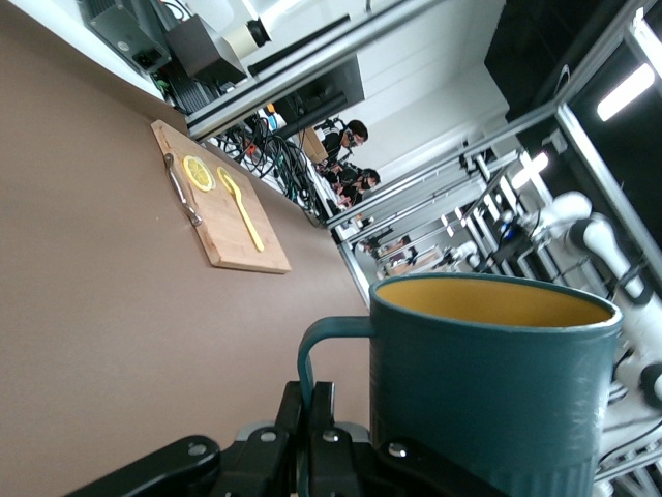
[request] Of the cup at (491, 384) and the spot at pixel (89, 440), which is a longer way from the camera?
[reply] The spot at pixel (89, 440)
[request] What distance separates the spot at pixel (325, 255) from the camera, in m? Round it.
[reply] 1.49 m
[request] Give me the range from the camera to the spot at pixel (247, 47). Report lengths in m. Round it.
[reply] 1.03 m
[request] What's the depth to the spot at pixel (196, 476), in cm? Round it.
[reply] 10 cm
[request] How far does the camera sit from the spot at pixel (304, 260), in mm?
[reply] 1115 mm
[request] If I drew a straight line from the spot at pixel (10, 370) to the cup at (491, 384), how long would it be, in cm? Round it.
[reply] 27 cm
